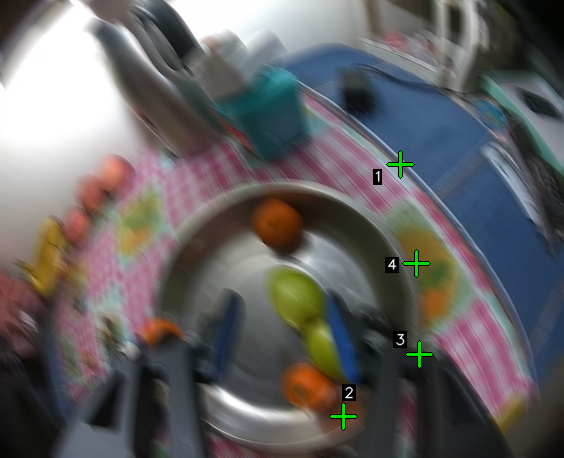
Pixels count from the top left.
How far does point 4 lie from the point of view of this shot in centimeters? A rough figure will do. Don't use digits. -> sixteen centimetres
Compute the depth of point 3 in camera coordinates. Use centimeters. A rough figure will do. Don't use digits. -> seven centimetres
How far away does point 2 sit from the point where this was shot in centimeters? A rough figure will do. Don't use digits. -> twelve centimetres
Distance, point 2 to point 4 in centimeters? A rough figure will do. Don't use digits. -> fourteen centimetres
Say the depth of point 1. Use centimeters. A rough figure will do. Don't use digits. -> nineteen centimetres
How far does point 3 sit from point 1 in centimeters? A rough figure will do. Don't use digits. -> twenty centimetres
